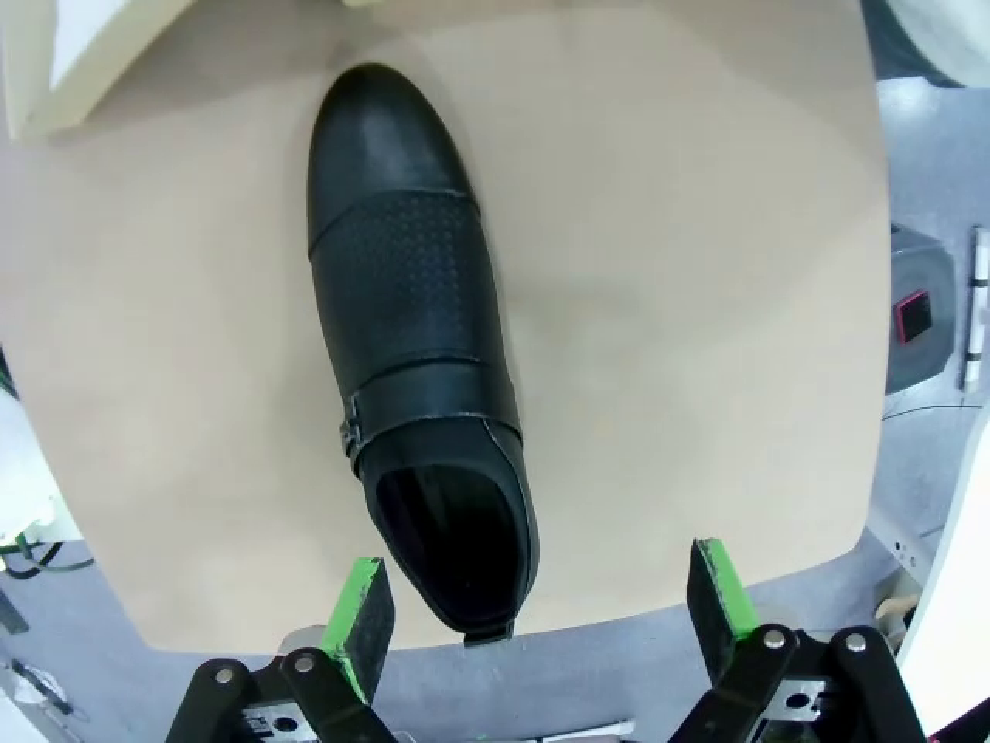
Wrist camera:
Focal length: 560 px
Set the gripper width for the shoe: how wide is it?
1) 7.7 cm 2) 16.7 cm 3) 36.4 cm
1
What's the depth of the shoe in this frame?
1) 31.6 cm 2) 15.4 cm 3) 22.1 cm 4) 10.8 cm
3
